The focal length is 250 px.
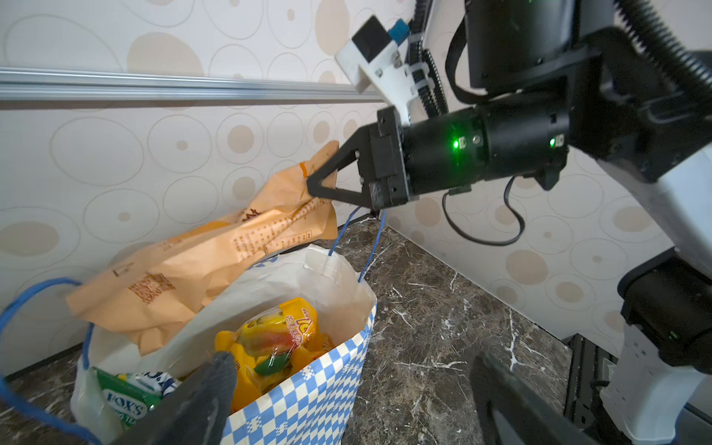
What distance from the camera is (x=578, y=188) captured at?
1.994 ft

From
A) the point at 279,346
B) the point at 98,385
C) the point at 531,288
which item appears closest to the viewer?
the point at 98,385

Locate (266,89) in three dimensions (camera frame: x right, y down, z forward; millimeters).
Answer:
(-174, -250, 501)

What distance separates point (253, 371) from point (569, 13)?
15.97 inches

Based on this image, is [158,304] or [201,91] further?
[201,91]

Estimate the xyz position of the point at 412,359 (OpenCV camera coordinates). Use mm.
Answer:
(130, 283, 547)

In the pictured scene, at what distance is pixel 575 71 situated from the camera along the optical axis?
0.156m

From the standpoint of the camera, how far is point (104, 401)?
22.1cm

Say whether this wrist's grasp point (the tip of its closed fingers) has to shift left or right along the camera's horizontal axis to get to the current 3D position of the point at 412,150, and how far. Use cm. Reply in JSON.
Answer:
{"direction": "right", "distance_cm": 4.8}

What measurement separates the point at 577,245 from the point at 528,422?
783 millimetres

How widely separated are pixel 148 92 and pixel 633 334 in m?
0.736

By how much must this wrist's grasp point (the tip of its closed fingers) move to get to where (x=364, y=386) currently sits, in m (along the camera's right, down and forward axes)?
(0.024, 0.250, 0.393)

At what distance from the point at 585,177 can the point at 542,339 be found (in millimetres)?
396

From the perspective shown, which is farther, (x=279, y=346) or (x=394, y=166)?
(x=279, y=346)

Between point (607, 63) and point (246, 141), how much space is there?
22.27 inches

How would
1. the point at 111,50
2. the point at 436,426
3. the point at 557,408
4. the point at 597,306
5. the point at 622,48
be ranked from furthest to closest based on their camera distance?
1. the point at 597,306
2. the point at 557,408
3. the point at 436,426
4. the point at 111,50
5. the point at 622,48

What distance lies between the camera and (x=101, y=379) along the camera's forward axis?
22.2 centimetres

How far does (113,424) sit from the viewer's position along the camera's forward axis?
8.73 inches

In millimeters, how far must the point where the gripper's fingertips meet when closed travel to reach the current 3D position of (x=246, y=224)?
167

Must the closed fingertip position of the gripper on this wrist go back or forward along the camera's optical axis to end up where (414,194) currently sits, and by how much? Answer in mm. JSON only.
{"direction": "forward", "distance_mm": 120}

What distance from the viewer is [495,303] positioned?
0.729 m

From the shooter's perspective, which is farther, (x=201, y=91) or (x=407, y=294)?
(x=407, y=294)

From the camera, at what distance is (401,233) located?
101.9 cm

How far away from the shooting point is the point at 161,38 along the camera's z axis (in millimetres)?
380

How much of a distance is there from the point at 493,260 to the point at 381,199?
75.7 centimetres

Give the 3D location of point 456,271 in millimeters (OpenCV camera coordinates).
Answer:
(339, 151, 815)

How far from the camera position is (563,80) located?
0.157m
